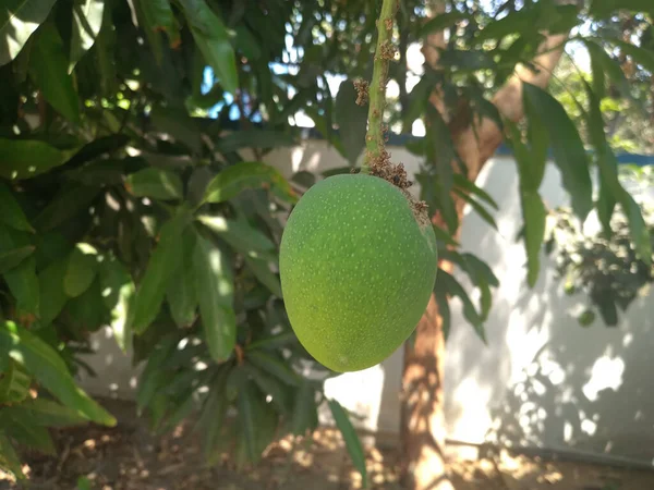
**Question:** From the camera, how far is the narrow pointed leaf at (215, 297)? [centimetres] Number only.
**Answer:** 106.5

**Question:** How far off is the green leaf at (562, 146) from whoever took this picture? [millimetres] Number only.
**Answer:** 1000

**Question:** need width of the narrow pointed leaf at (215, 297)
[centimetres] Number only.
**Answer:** 4.2

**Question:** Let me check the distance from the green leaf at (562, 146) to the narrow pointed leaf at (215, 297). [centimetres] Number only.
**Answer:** 45.1

